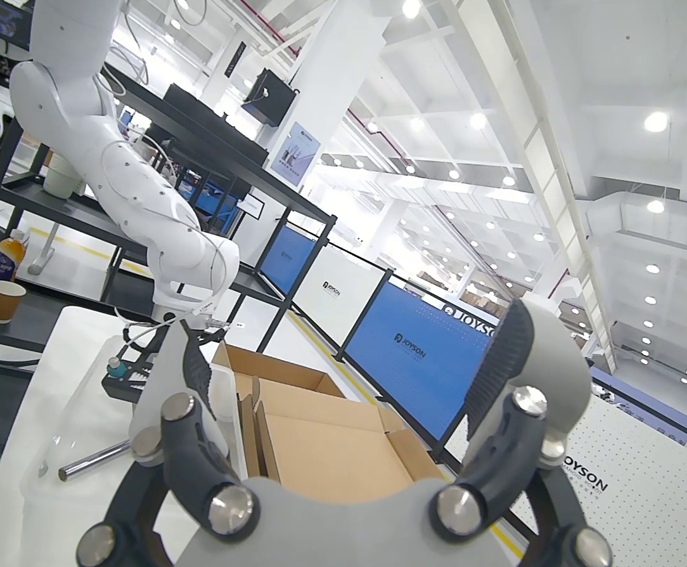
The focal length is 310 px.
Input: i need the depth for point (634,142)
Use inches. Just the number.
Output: 124.8
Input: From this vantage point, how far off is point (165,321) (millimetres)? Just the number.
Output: 406
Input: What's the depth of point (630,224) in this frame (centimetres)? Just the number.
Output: 405.7
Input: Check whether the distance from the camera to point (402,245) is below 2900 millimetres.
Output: No.
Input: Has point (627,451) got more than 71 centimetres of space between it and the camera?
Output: Yes.
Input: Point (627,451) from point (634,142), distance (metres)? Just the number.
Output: 3.691
